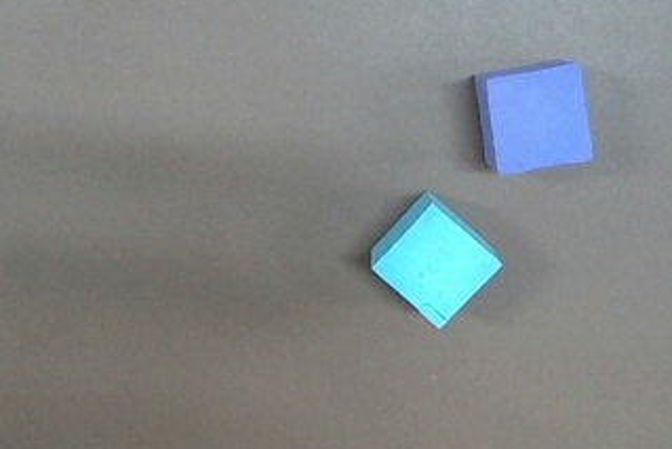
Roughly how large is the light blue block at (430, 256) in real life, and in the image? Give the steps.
Physical size ≈ 6.8 cm
Edges: (396, 225), (473, 296)
Apparent size = √((473 − 396)² + (296 − 225)²) = 105 px
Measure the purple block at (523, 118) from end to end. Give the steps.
Physical size ≈ 6.5 cm
Edges: (480, 125), (587, 110)
Apparent size = √((587 − 480)² + (125 − 110)²) = 108 px
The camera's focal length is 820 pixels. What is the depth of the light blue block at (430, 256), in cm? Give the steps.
Distance = focal length × physical size / apparent size = 820 × 6.8 / 105 = 53.1 cm
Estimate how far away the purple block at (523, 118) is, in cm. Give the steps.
Distance = focal length × physical size / apparent size = 820 × 6.5 / 108 = 49.4 cm
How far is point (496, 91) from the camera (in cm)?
49.9
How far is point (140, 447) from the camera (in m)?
0.620
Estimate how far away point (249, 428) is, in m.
0.612
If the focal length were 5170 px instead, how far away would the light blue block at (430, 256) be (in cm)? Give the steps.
Distance = focal length × physical size / apparent size = 5170 × 6.8 / 105 = 334.8 cm
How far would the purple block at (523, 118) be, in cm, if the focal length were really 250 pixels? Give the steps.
Distance = focal length × physical size / apparent size = 250 × 6.5 / 108 = 15.0 cm
